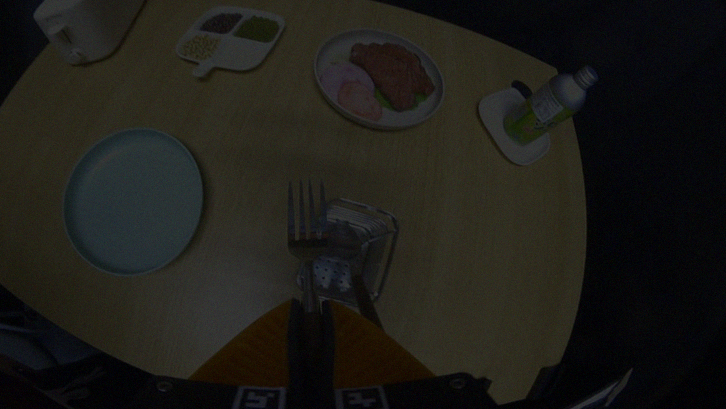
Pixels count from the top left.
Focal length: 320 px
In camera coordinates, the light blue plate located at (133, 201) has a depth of 314 millimetres.
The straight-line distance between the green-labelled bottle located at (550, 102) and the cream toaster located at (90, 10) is 683 millimetres.
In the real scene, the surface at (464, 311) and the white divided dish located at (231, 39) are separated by 561 millimetres, point to point.
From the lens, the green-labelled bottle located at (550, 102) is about 353 millimetres away.
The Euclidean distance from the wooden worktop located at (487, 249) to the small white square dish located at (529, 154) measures 193 millimetres.
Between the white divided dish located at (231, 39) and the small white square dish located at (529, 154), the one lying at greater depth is the small white square dish.
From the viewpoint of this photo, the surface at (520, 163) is 447 millimetres away.
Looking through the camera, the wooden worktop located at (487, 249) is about 408 millimetres away.
